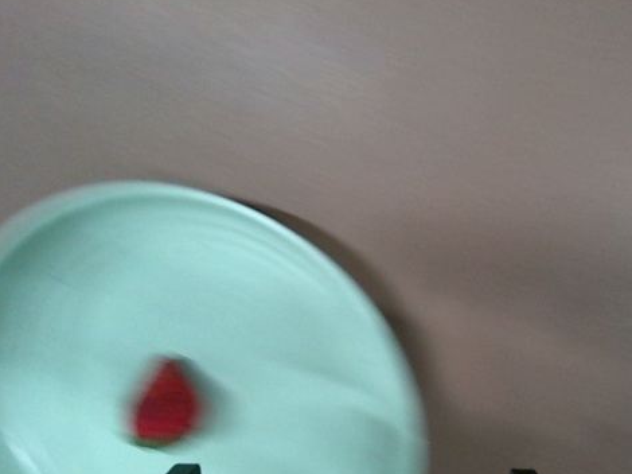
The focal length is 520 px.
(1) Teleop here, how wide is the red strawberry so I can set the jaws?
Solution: 26 millimeters.
